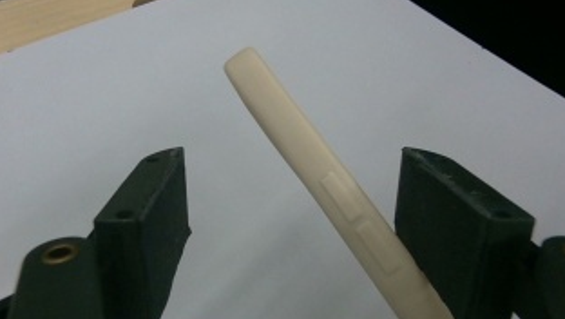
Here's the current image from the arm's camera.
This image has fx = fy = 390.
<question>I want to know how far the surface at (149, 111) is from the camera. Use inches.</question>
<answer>11.6</answer>
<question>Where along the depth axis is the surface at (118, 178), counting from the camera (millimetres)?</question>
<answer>257</answer>
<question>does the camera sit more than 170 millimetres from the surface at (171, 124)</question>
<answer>yes</answer>
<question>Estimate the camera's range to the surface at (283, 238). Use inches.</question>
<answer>10.3</answer>
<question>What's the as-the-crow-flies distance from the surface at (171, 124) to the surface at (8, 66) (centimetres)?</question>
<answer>13.6</answer>
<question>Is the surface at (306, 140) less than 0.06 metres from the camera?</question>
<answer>no</answer>
